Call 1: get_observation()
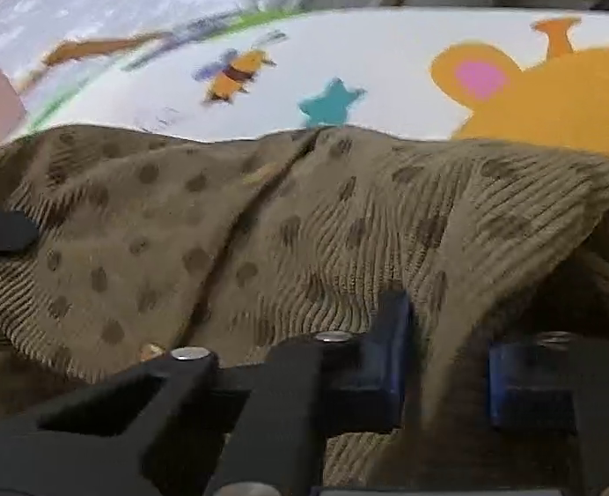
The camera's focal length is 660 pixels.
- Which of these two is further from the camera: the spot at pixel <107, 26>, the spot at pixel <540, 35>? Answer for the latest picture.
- The spot at pixel <107, 26>.
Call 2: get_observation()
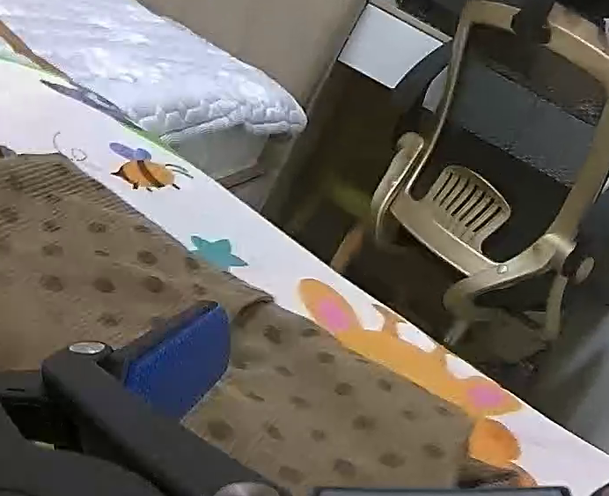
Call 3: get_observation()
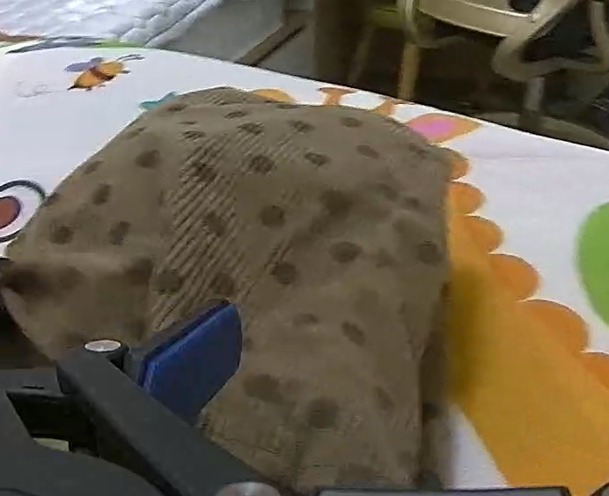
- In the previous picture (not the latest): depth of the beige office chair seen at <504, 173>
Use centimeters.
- Approx. 134.1 centimetres.
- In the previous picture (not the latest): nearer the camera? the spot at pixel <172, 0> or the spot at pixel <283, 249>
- The spot at pixel <283, 249>.
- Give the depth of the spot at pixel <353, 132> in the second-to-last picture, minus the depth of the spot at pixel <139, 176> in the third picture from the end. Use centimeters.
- 153.1 centimetres.
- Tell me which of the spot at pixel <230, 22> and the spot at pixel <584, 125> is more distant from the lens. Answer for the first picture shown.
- The spot at pixel <230, 22>.
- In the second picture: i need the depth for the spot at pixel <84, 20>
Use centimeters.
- Approx. 102.3 centimetres.
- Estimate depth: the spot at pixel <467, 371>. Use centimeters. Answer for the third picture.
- Approx. 26.4 centimetres.
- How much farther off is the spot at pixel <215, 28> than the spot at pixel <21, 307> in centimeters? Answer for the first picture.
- Approx. 31.9 centimetres.
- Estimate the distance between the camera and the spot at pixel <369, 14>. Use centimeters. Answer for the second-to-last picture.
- Approx. 144.9 centimetres.
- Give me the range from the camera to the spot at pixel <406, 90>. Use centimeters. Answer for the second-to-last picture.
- Approx. 140.8 centimetres.
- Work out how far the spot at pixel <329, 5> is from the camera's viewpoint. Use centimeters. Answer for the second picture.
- Approx. 140.4 centimetres.
